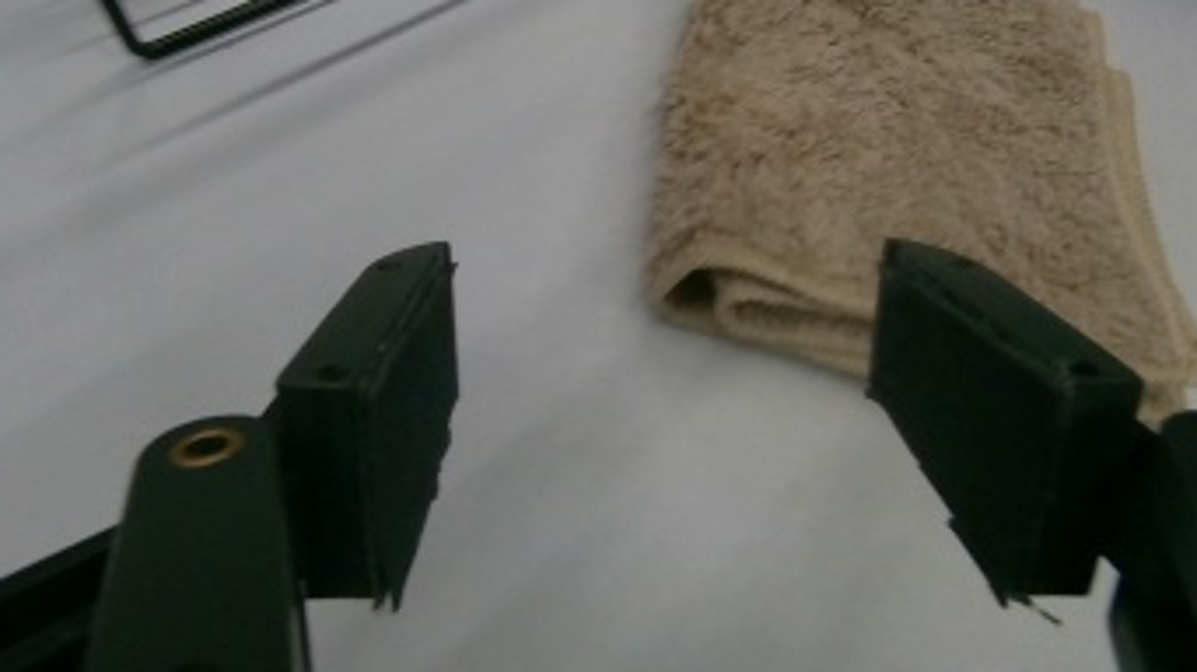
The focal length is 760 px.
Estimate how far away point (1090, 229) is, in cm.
18.5
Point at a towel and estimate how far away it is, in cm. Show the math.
Location: (897, 103)
Opposite edges: (667, 115), (1157, 234)
Apparent size = √((1157 − 667)² + (234 − 115)²) = 504 px
Real size ≈ 13.0 cm
Distance from the camera = focal length × real size ÷ apparent size = 760 × 13.0 ÷ 504 = 19.6 cm
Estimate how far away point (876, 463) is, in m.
0.163
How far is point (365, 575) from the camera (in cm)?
6.9
